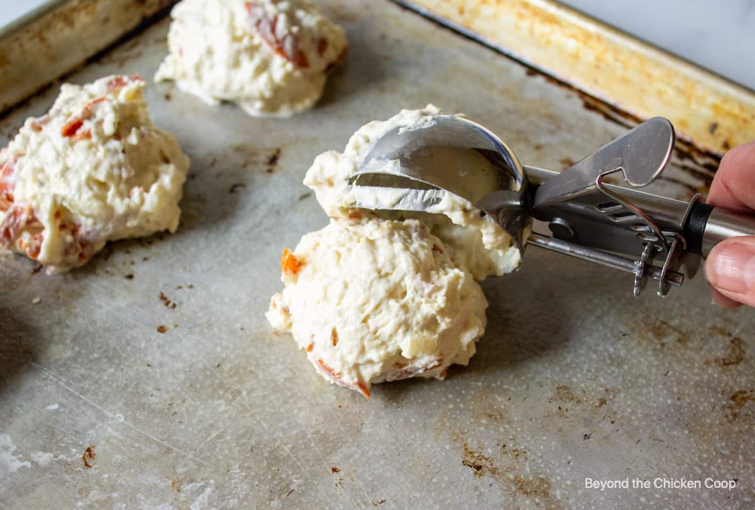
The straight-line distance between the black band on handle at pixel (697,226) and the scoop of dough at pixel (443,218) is 80 millimetres.
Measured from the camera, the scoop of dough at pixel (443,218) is 323 millimetres away.
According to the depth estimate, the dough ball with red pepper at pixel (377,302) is 304 millimetres from the camera.
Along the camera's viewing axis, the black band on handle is 284 millimetres out.
